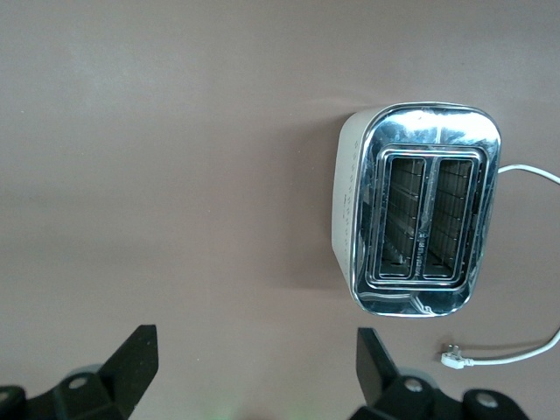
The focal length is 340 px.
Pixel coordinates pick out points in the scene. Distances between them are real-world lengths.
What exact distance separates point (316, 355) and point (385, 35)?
55.0 cm

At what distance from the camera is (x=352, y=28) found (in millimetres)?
491

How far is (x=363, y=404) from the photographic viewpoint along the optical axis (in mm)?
654

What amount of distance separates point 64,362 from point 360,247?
0.59 meters

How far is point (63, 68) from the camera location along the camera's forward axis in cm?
50.1

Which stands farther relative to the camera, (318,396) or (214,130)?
(318,396)

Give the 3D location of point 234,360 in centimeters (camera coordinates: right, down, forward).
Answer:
(-8.9, 27.6, 62.6)

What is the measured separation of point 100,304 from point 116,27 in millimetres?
451

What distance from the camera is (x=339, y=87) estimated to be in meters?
0.51

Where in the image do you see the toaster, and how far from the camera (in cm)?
(420,210), 38.2 cm

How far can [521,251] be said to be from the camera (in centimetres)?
57.6

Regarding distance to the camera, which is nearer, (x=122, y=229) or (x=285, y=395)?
(x=122, y=229)

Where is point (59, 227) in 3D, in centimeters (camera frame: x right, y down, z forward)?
(-37.0, 2.7, 55.8)

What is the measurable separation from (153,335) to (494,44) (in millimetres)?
594

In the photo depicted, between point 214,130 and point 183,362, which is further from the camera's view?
point 183,362

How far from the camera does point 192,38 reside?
493mm

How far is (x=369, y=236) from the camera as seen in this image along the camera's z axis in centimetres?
38.5

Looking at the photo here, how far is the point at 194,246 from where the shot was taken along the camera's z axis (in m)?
0.57
